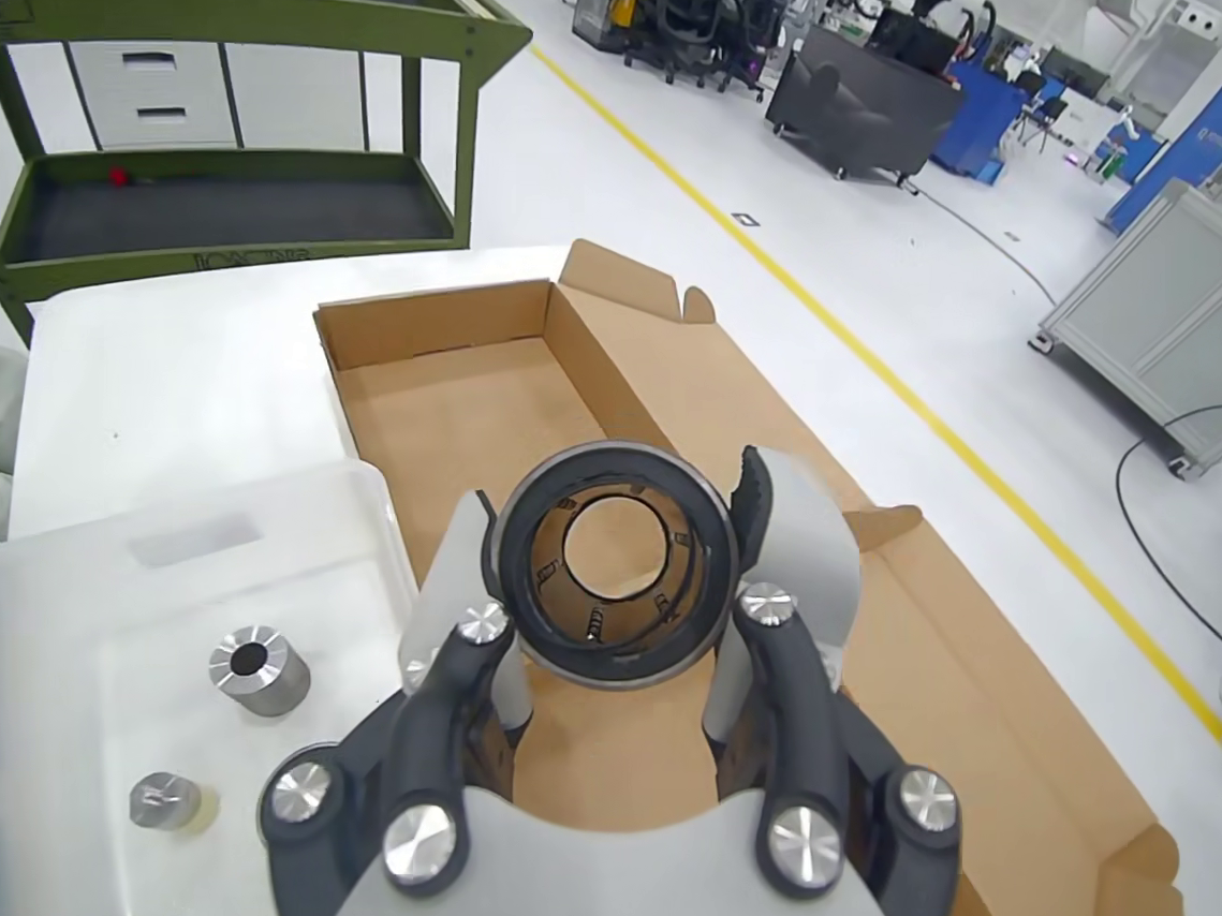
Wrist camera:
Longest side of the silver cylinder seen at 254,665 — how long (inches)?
2.2 in

